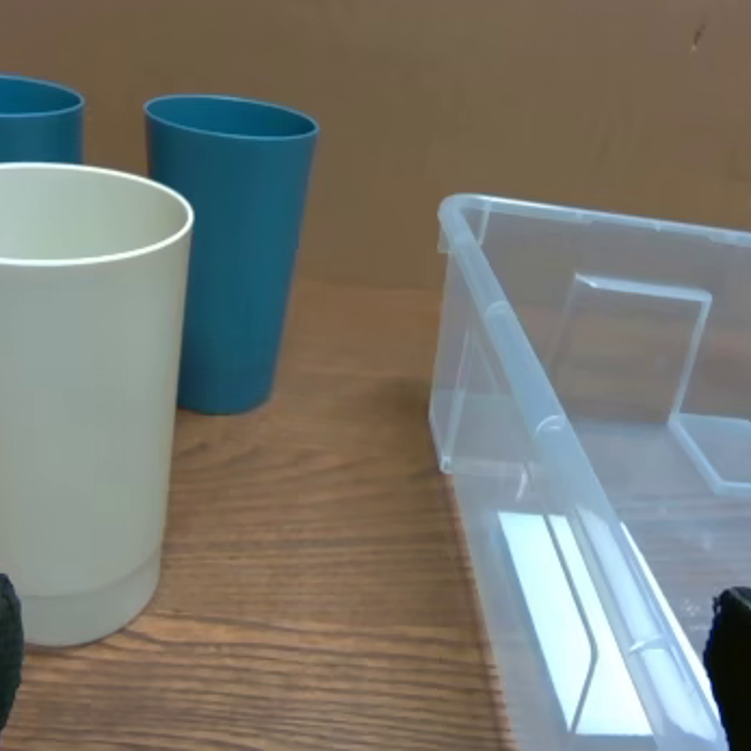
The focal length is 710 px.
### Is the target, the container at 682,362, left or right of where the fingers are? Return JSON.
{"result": "right"}

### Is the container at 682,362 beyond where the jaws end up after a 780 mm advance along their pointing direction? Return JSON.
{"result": false}

